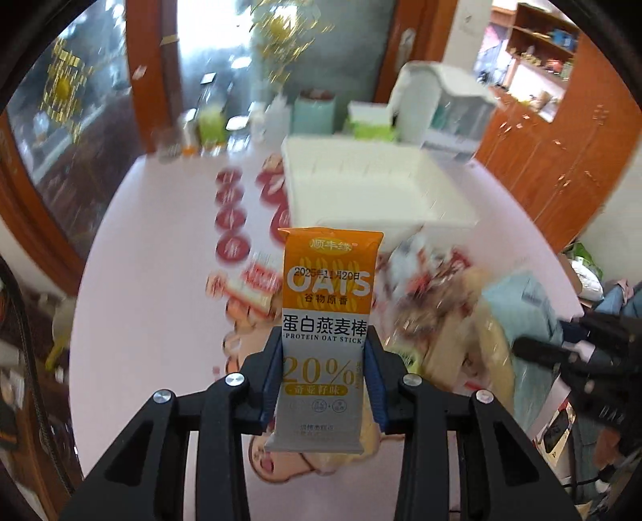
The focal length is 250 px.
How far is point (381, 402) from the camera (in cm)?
7.4
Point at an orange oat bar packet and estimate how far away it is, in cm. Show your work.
Position in the image: (328, 266)
Endpoints: (282, 338), (364, 343)
Size in the image = √((364 − 282)² + (343 − 338)²) = 82 px
Actual size ≈ 3.7 cm
Distance from the camera = focal length × actual size / size in the image = 250 × 3.7 / 82 = 11.3 cm
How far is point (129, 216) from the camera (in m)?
0.381
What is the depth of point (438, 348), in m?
0.295
